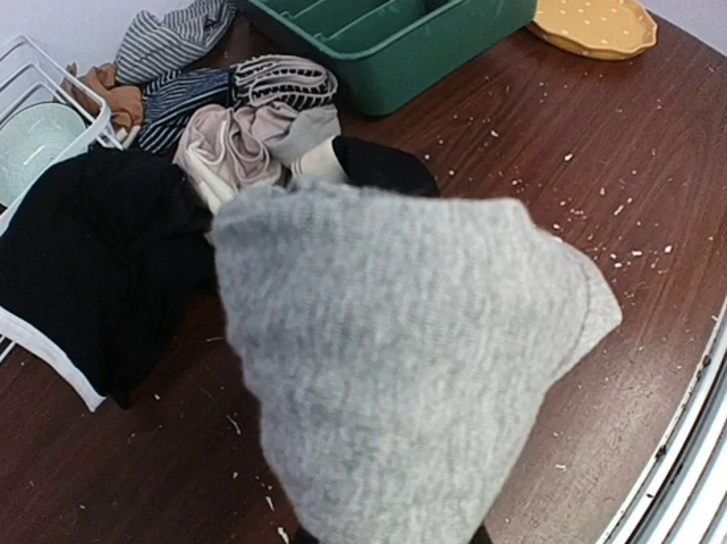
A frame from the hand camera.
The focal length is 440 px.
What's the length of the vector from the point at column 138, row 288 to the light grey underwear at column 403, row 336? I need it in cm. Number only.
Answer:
27.3
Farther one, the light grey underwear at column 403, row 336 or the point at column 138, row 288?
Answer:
point at column 138, row 288
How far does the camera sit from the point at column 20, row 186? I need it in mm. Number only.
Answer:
330
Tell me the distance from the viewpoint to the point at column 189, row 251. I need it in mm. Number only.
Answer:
288
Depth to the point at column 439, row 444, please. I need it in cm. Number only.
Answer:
5.8
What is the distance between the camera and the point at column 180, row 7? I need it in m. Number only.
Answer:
0.496
